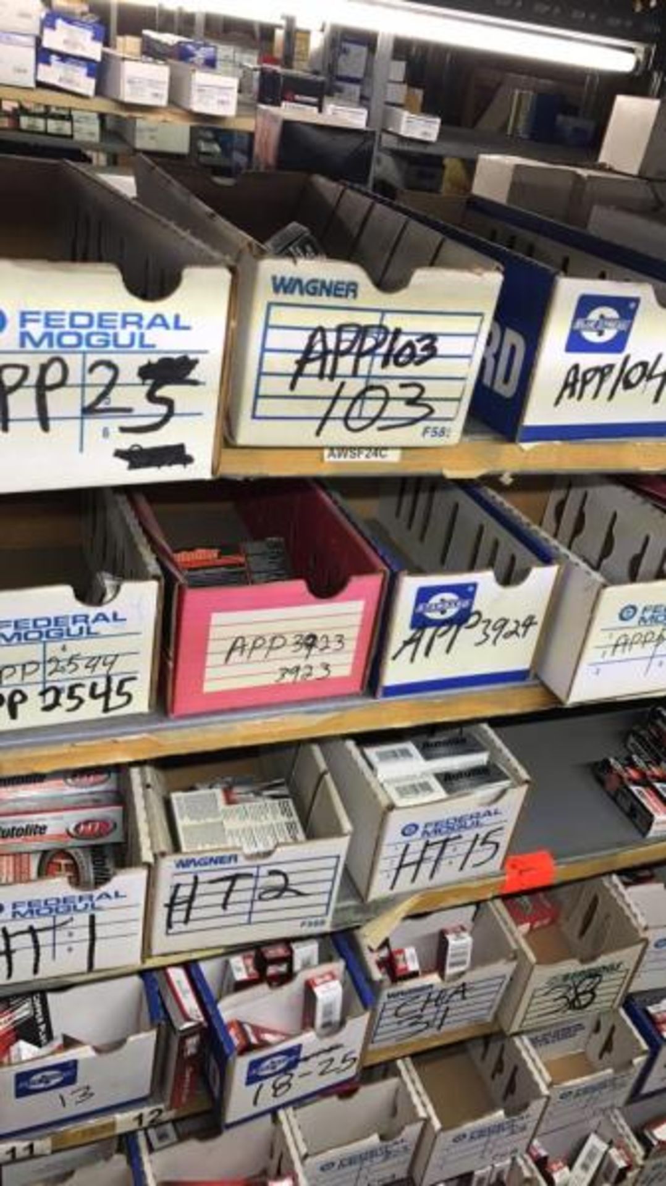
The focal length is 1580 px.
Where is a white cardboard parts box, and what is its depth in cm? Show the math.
Position in the image: (337, 312)
Edges: (138, 163), (462, 415)
Span in pixels = sqrt((462 - 138)^2 + (415 - 163)^2) = 410 px
True span ≈ 23.8 cm
Distance = focal length * true span / span in pixels = 1580 * 23.8 / 410 = 91.7 cm
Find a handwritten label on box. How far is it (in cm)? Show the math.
Position in the image: (282, 645)
Edges: (206, 658), (358, 632)
Span in pixels = sqrt((358 - 206)^2 + (658 - 632)^2) = 154 px
True span ≈ 9.8 cm
Distance = focal length * true span / span in pixels = 1580 * 9.8 / 154 = 100.5 cm
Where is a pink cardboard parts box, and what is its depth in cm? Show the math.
Position in the image: (271, 614)
Edges: (207, 489), (318, 697)
Span in pixels = sqrt((318 - 207)^2 + (697 - 489)^2) = 236 px
True span ≈ 15.3 cm
Distance = focal length * true span / span in pixels = 1580 * 15.3 / 236 = 102.4 cm
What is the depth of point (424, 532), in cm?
125.3
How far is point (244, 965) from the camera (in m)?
1.186
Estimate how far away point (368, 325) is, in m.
0.895
